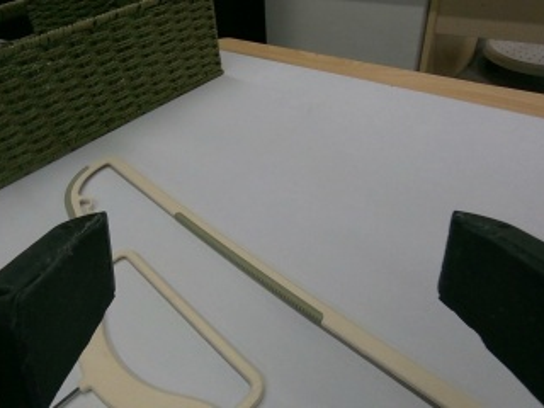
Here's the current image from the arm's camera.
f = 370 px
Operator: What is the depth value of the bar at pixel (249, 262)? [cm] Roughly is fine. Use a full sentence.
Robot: Along the camera's viewing axis, the bar at pixel (249, 262) is 26 cm out.
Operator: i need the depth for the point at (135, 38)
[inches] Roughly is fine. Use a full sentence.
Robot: The point at (135, 38) appears at a camera distance of 16 in.
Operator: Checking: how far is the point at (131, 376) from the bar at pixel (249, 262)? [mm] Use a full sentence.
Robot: The straight-line distance between the point at (131, 376) and the bar at pixel (249, 262) is 102 mm.
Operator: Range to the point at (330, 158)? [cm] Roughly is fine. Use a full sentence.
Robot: Along the camera's viewing axis, the point at (330, 158) is 35 cm out.
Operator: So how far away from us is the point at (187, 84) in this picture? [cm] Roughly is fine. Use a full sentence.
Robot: The distance between the lens and the point at (187, 84) is 48 cm.
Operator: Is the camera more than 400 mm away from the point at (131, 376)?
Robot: No
